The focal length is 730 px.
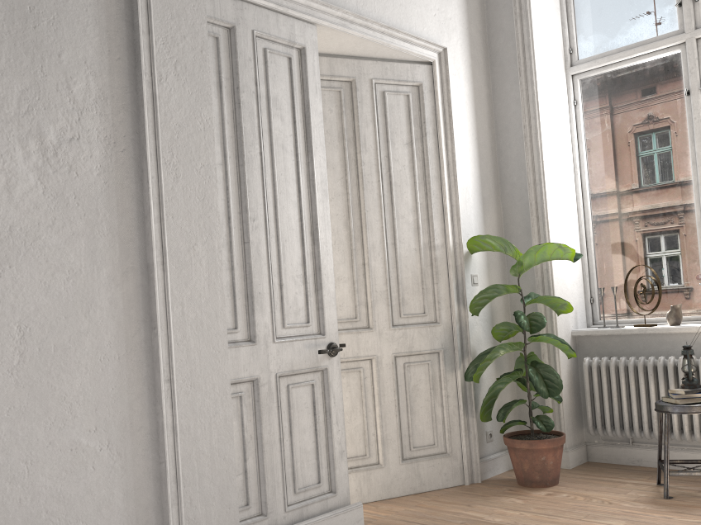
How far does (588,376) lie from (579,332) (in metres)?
0.33

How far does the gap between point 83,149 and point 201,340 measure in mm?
982

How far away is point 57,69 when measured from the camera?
2.98 meters

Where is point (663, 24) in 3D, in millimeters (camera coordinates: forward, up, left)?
(5148, 1645, -2160)

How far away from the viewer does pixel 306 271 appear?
3.94 meters

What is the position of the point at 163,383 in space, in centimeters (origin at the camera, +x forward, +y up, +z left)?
(316, -53, 81)

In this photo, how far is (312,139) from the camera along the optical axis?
4.06 m

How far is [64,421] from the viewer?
2850 millimetres

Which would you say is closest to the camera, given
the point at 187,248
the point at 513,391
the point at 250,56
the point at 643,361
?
the point at 187,248

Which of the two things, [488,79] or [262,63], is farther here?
[488,79]

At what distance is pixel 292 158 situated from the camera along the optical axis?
3965mm

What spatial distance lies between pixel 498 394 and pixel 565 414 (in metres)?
0.63

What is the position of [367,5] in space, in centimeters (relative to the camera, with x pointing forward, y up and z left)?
(450, 156, -10)

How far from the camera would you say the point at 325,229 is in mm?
4067

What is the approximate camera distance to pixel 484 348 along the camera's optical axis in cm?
508

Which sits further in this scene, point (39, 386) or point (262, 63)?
point (262, 63)

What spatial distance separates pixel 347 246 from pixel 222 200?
1.21m

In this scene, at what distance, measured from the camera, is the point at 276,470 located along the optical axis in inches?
143

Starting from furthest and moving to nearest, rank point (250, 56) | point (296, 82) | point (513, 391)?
point (513, 391) → point (296, 82) → point (250, 56)

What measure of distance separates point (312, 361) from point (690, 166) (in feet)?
9.80

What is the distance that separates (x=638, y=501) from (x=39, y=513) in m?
3.16

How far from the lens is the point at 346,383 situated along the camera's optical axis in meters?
4.52

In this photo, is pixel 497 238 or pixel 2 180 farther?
pixel 497 238
